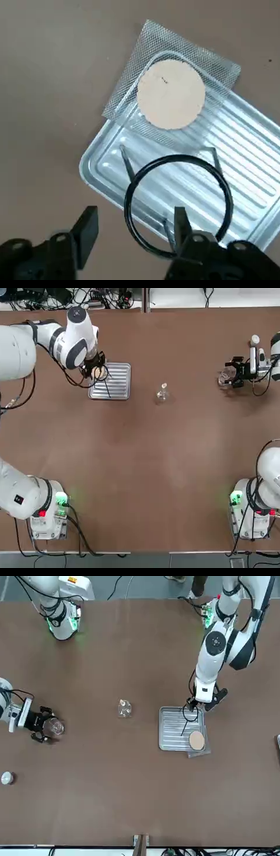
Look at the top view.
- Work out how far the gripper fingertips are from the ribbed silver tray seen at (276,169). [metres]
- 0.220 m.
